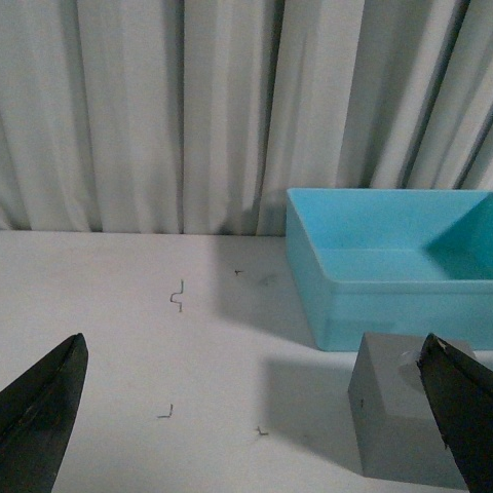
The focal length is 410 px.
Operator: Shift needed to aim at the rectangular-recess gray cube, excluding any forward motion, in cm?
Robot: right: 13.3, down: 17.7
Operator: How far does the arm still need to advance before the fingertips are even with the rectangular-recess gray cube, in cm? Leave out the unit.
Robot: 15.2
